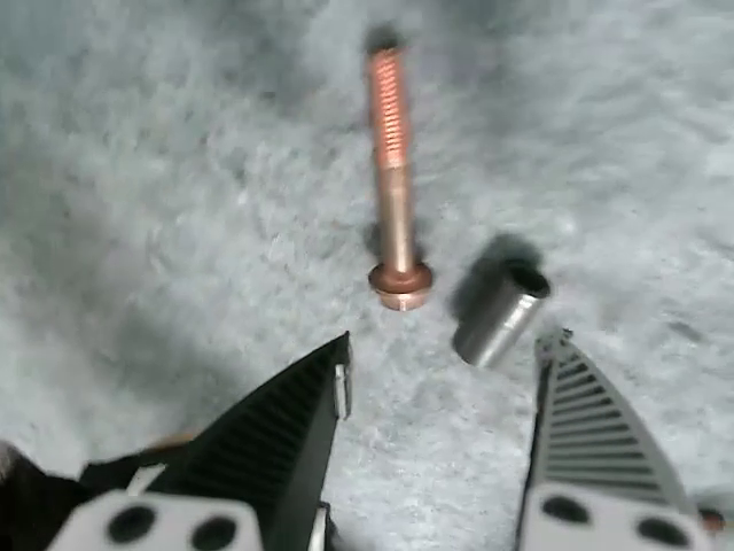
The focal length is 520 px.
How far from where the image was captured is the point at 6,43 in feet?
0.426

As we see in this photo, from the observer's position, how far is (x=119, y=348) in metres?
0.194

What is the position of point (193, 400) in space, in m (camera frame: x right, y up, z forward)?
(-0.070, -0.051, 0.209)

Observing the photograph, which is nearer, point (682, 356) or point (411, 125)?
point (411, 125)

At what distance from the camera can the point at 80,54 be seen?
130 millimetres

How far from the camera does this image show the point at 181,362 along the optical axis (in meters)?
0.195

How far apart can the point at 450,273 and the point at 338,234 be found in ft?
0.118

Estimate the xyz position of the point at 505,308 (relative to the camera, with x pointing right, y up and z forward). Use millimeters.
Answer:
(41, -10, 153)

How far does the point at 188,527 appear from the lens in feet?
0.239

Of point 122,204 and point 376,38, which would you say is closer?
point 376,38

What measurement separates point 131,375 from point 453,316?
0.129 meters

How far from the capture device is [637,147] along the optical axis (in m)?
0.130

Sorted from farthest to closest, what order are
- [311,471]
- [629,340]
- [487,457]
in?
[487,457] → [629,340] → [311,471]

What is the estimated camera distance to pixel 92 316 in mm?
185

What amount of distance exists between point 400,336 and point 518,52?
9.4cm

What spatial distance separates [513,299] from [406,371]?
0.052 meters

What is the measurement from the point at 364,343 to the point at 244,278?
0.152 feet

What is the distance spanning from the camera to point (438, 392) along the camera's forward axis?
0.624ft

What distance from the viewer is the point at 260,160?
142 millimetres

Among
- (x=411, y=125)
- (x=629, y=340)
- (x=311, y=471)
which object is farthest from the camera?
(x=629, y=340)

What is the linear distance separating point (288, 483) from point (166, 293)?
10.6 centimetres

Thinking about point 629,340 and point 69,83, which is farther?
point 629,340

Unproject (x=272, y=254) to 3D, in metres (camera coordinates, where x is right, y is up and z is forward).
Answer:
(-0.030, 0.006, 0.160)
